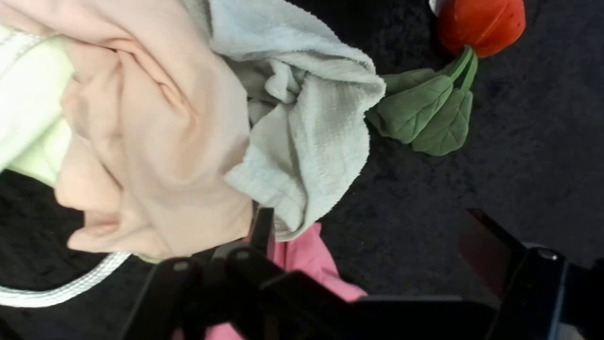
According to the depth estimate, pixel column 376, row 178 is 39.2 centimetres from the camera.
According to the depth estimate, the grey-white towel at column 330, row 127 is 29.2 centimetres from the camera.
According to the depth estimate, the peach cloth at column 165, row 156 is 23.6 centimetres from the camera.
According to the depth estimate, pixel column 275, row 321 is 9.4 centimetres from the camera.
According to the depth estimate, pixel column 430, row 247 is 43.0 centimetres from the camera.
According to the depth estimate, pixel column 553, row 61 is 43.4 centimetres from the camera.
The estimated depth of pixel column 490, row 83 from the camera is 41.2 centimetres.
